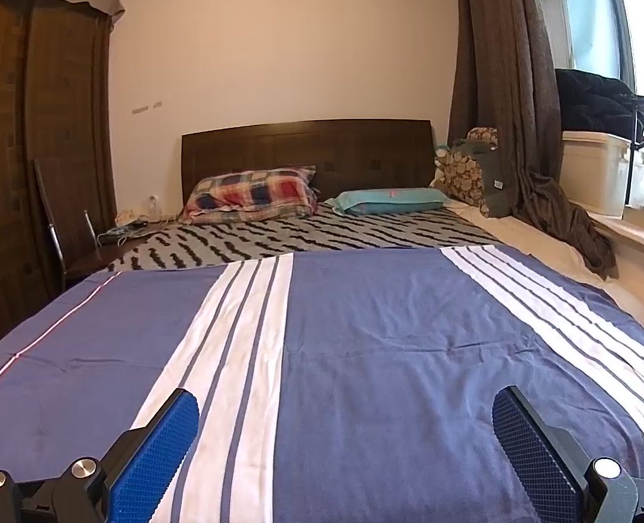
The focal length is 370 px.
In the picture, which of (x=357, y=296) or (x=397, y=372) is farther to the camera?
(x=357, y=296)

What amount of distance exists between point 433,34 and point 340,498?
92.32 inches

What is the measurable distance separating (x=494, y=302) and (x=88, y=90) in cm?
240.5

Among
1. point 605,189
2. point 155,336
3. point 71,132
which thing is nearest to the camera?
point 155,336

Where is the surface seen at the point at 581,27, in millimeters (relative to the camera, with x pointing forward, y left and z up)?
(1231, -1297, 1261)

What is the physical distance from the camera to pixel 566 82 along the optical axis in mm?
1127

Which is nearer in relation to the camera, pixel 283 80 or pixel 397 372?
pixel 397 372

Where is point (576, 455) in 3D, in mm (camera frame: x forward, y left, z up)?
(62, -60, -45)

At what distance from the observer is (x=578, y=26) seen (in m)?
1.233

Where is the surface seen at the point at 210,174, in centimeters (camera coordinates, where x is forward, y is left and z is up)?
(202.3, 65.3, 51.3)

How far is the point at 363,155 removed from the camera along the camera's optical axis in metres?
2.013

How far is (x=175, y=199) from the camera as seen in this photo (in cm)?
211.0

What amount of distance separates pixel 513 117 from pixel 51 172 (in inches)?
87.91

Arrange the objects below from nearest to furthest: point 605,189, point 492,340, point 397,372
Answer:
point 397,372 < point 492,340 < point 605,189

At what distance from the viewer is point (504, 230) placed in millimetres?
1326

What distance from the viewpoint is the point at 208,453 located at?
353 millimetres

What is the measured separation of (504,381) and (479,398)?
0.199 ft

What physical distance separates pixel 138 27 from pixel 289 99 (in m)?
1.193

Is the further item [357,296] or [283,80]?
[283,80]

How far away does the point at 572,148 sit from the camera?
1186mm

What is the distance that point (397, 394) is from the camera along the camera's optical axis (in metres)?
0.434

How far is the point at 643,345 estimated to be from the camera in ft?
1.503

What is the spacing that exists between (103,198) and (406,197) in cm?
183.7
